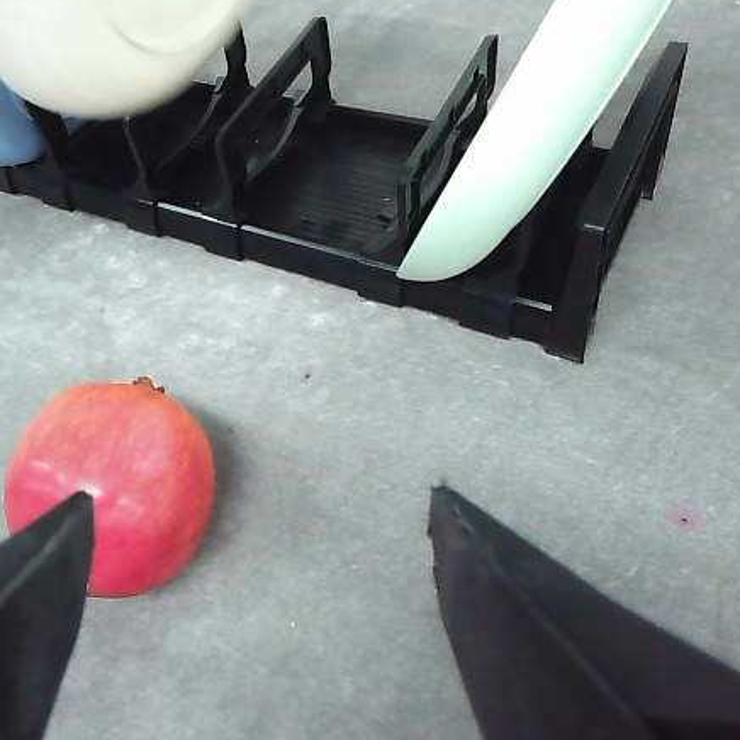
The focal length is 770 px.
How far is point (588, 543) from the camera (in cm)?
28.0
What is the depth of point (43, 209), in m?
0.472
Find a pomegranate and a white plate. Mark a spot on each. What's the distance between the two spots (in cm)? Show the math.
Pomegranate: pixel (112, 487), depth ≈ 26.3 cm
White plate: pixel (111, 12), depth ≈ 27.4 cm
Difference across the image ≈ 16.7 cm
Depth difference = 27.4 − 26.3 = 1.1 cm
Distance = √(difference across the image² + depth difference²) = √(16.7² + 1.1²) = 16.7 cm
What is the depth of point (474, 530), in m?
0.108
